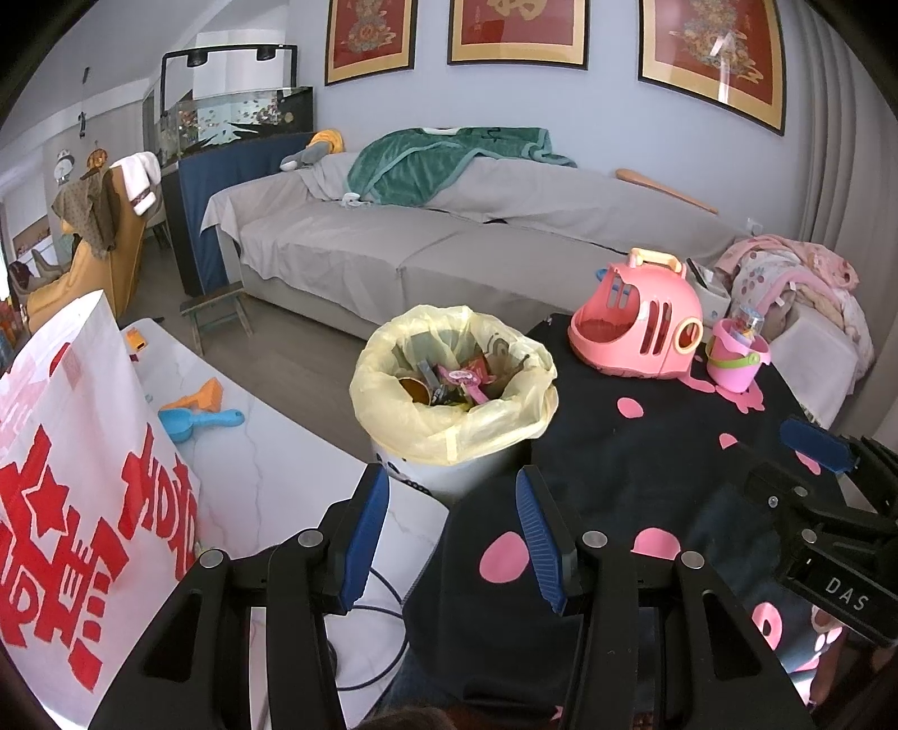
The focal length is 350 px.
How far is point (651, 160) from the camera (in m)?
1.041
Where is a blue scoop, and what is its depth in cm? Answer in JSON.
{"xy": [179, 421], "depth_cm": 43.6}
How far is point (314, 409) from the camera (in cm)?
106.6
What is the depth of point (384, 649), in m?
0.257
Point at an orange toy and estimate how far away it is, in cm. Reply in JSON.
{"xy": [207, 398], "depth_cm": 48.6}
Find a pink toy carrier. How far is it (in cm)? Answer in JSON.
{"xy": [640, 323], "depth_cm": 39.9}
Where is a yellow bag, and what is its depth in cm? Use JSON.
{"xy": [425, 434], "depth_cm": 34.1}
